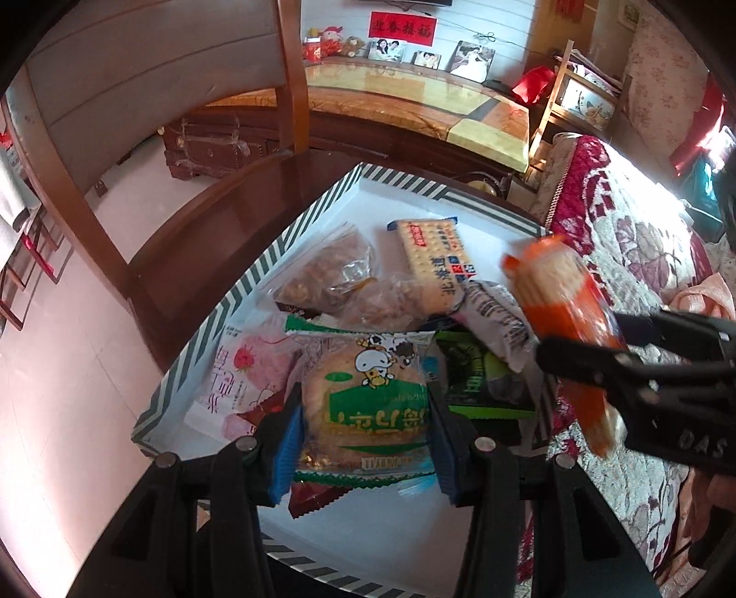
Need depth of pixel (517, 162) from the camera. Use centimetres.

About 40.8 cm

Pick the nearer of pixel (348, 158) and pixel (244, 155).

Pixel (348, 158)

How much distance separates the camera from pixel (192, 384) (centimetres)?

About 16.1 cm

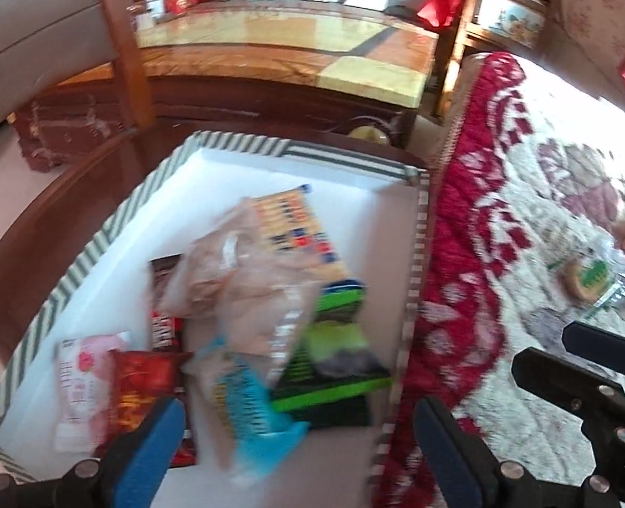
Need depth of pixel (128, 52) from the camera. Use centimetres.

About 32.5 cm

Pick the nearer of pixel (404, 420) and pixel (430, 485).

Pixel (430, 485)

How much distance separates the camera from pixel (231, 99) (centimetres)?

About 62.2 cm

